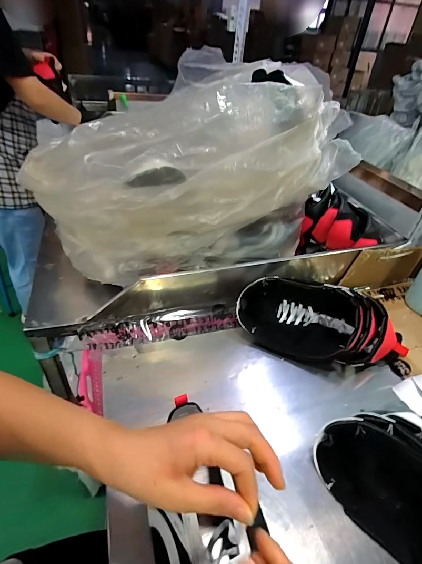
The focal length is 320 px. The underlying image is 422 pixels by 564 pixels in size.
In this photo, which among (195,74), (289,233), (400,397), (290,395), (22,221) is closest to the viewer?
(400,397)

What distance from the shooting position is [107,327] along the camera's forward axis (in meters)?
0.586

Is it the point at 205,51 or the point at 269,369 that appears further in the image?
the point at 205,51

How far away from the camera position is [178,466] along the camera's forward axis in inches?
9.54

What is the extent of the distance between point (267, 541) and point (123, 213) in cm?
42.5

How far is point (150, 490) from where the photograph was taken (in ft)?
0.783

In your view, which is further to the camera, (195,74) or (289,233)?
(195,74)

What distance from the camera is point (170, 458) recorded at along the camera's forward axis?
0.800 ft

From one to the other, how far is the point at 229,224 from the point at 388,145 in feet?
7.595

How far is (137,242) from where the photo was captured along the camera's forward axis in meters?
0.522

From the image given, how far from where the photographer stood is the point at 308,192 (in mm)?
651

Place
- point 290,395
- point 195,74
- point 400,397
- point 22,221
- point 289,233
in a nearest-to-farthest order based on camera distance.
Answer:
point 400,397
point 290,395
point 289,233
point 195,74
point 22,221

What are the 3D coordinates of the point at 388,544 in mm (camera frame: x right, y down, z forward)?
(203, 301, 365)

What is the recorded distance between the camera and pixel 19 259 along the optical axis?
1.228 m

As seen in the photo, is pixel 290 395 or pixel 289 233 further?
pixel 289 233

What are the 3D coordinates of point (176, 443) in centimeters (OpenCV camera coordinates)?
(-2.7, 12.6, 25.0)

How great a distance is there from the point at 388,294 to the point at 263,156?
0.453m

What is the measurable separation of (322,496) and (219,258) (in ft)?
1.320

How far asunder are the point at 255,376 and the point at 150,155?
0.385 m

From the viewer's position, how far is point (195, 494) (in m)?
0.239

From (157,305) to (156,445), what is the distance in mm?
360

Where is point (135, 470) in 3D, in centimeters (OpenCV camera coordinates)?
(-5.8, 14.5, 24.4)

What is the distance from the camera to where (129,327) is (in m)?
0.589
